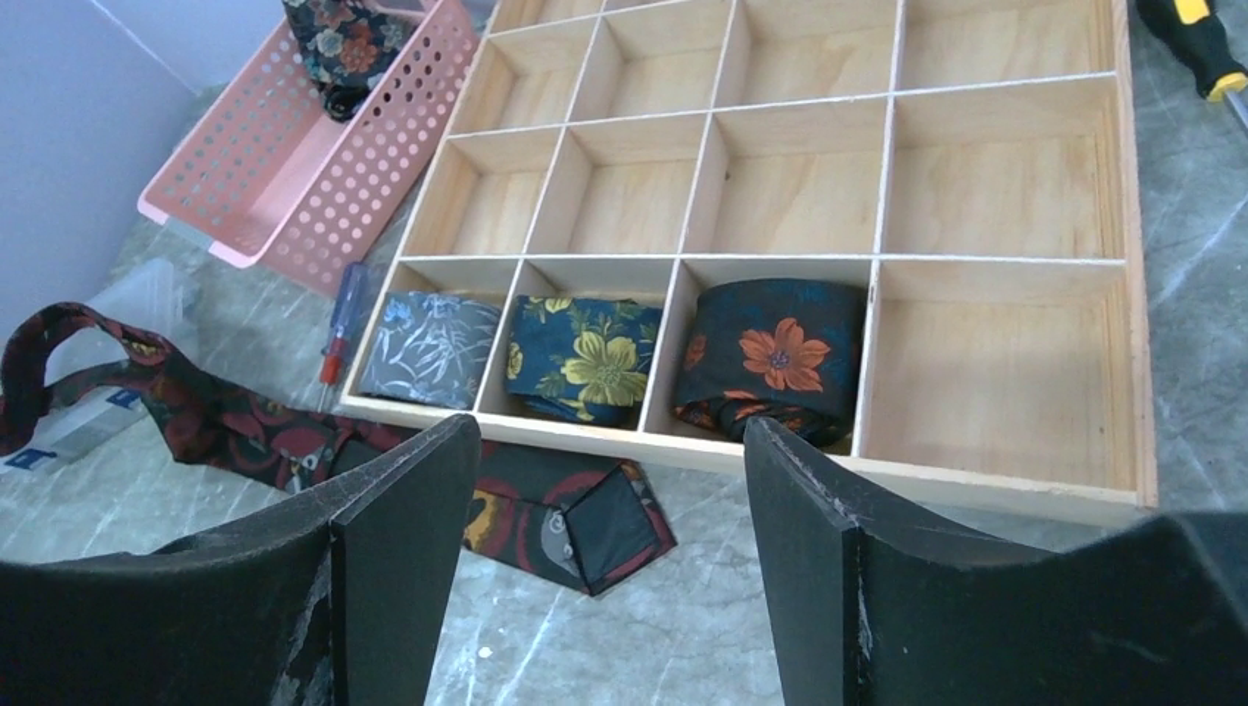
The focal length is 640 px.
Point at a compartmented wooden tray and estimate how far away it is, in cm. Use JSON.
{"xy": [699, 143], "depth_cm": 44.0}
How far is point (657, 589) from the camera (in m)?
0.351
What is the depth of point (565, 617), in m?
0.363
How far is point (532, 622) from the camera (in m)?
0.369
